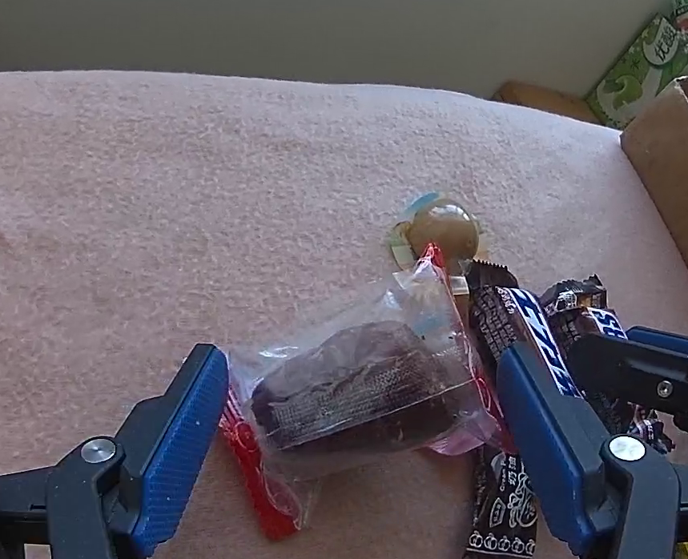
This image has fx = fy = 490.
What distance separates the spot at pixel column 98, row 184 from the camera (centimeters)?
14.5 cm

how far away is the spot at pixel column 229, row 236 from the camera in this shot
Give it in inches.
6.0 in

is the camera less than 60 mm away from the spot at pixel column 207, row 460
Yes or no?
no

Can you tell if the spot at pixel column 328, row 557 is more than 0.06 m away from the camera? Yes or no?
yes

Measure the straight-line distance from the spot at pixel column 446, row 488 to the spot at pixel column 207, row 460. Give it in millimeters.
70 mm

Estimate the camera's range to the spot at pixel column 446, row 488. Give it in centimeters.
13.8 cm

